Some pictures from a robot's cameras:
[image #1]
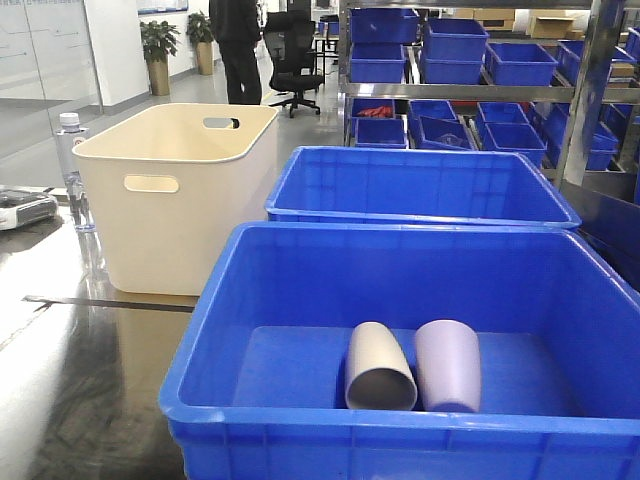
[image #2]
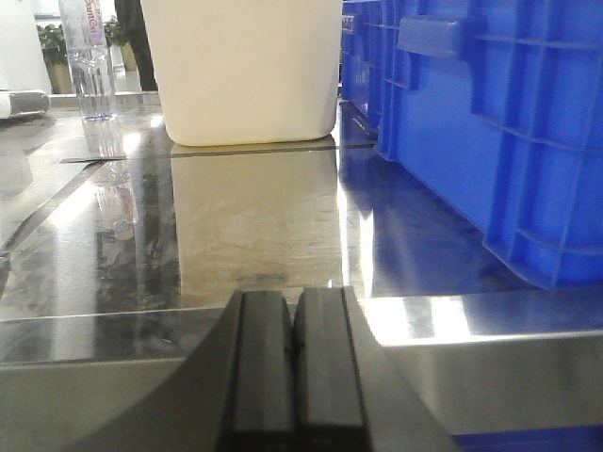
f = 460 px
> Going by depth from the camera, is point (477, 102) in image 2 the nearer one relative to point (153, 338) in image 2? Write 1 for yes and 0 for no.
0
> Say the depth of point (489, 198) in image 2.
About 31.5cm from the camera.
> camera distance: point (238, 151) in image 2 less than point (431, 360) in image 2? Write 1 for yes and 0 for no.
0
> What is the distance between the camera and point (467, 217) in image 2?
Close to 35.1cm.
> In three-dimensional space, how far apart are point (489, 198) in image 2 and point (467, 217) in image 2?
It comes to 3.9cm.
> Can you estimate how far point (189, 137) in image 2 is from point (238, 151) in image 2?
I get 6.7cm.
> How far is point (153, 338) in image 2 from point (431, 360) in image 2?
Around 12.9cm.
